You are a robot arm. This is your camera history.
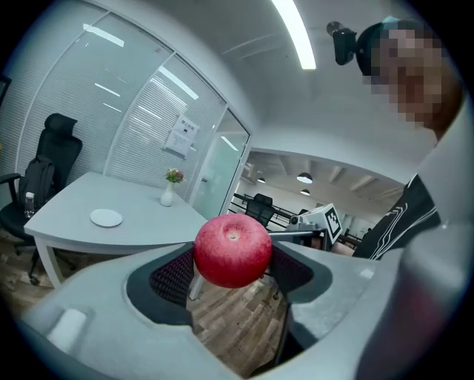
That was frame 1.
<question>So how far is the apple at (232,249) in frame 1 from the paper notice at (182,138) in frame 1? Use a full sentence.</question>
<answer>distance from the apple at (232,249) in frame 1 to the paper notice at (182,138) in frame 1 is roughly 157.5 cm</answer>
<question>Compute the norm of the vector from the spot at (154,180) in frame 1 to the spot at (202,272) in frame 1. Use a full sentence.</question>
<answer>The distance of the spot at (154,180) in frame 1 from the spot at (202,272) in frame 1 is about 147.4 cm.</answer>
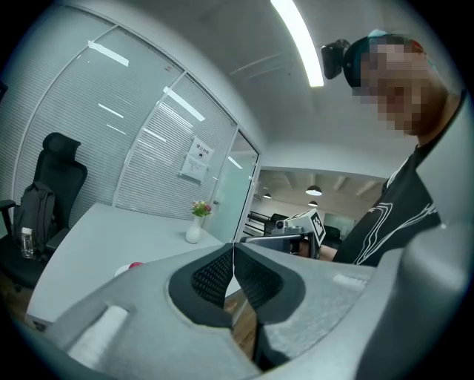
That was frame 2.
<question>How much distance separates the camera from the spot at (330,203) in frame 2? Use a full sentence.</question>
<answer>The camera's distance to the spot at (330,203) in frame 2 comes out to 504.9 cm.</answer>
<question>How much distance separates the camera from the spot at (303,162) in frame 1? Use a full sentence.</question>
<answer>By my estimate, the spot at (303,162) in frame 1 is 485.9 cm from the camera.</answer>
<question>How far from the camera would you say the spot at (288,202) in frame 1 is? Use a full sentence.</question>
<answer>Seen from the camera, the spot at (288,202) in frame 1 lies at a depth of 586.2 cm.</answer>
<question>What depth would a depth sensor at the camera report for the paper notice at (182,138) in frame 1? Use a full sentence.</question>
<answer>Measured from the camera, the paper notice at (182,138) in frame 1 is 130.6 cm away.</answer>
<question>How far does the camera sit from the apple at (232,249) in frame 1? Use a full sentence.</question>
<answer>The camera's distance to the apple at (232,249) in frame 1 comes out to 7.5 cm.</answer>
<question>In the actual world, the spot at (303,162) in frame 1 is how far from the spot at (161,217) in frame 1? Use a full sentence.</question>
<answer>A straight line from the spot at (303,162) in frame 1 to the spot at (161,217) in frame 1 would be 581.9 cm long.</answer>
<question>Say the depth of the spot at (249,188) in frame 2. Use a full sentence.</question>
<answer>The spot at (249,188) in frame 2 is at a depth of 241.7 cm.</answer>
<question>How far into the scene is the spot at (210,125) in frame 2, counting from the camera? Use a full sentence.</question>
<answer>The camera is separated from the spot at (210,125) in frame 2 by 138.4 cm.</answer>
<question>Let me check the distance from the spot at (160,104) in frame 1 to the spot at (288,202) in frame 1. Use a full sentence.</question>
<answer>The distance of the spot at (160,104) in frame 1 from the spot at (288,202) in frame 1 is about 644.5 cm.</answer>
